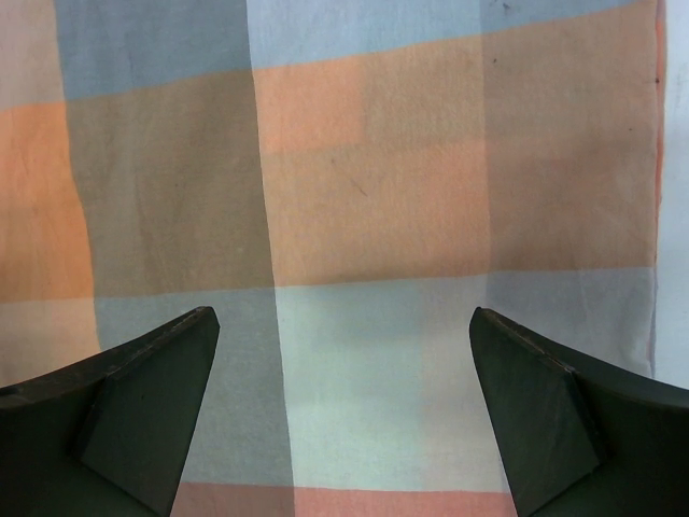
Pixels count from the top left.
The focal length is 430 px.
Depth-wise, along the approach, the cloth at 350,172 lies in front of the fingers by 7.8 centimeters.
